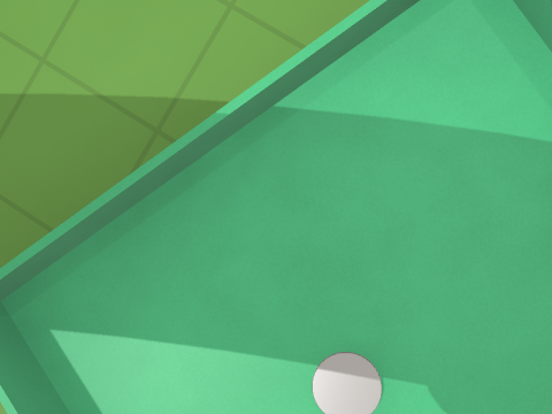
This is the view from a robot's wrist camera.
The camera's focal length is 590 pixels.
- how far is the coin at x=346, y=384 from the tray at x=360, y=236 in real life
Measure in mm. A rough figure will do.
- About 49mm
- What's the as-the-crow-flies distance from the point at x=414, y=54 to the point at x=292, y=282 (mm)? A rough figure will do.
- About 86mm
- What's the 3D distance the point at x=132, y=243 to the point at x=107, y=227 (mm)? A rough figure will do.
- About 11mm
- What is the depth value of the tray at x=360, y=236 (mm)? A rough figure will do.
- About 196mm
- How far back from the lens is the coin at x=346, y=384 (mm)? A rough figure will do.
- About 194mm
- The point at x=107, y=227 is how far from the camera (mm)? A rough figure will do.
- About 209mm
